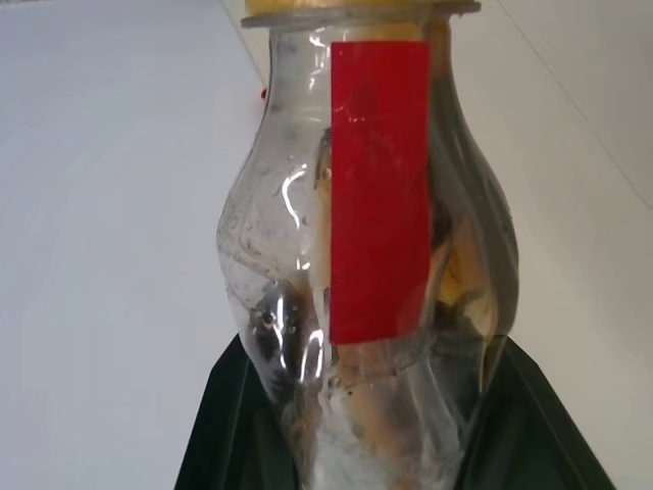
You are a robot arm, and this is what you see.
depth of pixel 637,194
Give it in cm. 23.5
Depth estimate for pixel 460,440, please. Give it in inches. 2.7
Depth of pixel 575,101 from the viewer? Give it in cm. 25.2
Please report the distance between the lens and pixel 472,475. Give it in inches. 2.7
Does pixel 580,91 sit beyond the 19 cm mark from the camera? yes
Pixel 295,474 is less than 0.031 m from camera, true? no
